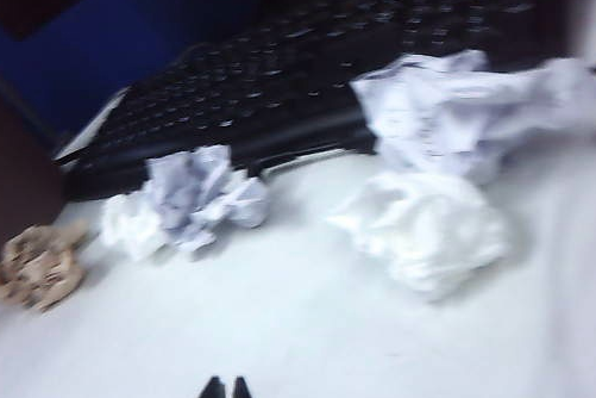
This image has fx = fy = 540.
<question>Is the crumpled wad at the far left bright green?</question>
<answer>No, it's brown.</answer>
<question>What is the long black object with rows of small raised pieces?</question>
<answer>It's a computer keyboard.</answer>
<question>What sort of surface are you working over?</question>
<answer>A white tabletop.</answer>
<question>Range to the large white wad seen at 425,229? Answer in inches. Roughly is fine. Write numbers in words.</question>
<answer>Seven inches</answer>
